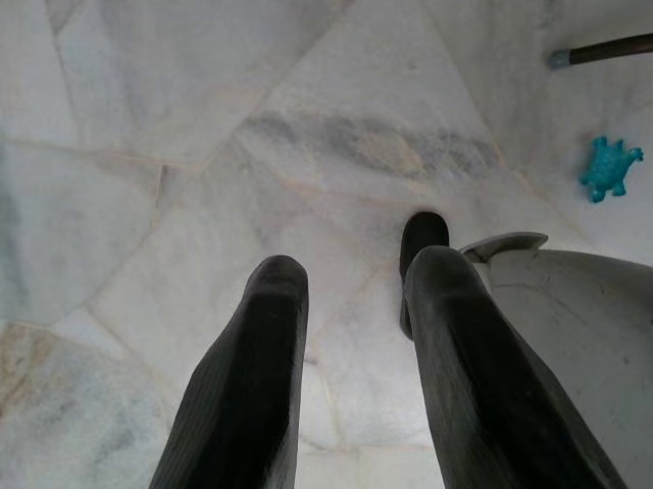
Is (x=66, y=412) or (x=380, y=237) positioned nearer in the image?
(x=380, y=237)

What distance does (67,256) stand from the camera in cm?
68.8

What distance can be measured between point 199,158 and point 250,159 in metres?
0.08

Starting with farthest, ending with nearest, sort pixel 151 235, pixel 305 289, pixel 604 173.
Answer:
pixel 151 235, pixel 604 173, pixel 305 289

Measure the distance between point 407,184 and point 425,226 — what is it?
7.2 cm

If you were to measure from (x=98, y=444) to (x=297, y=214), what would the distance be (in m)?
0.52

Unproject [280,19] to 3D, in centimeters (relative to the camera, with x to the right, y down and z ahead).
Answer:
(-7.6, -34.7, 63.7)

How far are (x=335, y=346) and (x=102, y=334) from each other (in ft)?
1.27

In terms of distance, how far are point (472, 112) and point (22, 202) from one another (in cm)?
74.1

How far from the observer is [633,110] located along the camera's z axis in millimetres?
598

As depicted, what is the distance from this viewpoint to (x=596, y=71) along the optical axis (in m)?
0.60

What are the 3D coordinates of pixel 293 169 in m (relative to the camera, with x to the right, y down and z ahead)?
(-0.056, -0.117, 0.645)

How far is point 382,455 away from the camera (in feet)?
2.17

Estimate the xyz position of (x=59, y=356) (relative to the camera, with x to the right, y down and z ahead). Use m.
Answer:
(-0.457, 0.189, 0.700)

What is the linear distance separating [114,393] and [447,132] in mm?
685

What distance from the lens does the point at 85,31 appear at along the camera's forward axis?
2.199ft

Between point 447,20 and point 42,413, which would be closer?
point 447,20

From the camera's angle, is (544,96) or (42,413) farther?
(42,413)

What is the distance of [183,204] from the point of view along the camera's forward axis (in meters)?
0.66

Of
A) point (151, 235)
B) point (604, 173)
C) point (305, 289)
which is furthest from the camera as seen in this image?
point (151, 235)

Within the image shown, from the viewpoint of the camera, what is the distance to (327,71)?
63.5cm

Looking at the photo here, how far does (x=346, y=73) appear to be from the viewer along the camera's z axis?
0.63m

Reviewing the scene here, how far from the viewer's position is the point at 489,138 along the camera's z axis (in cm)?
62.1
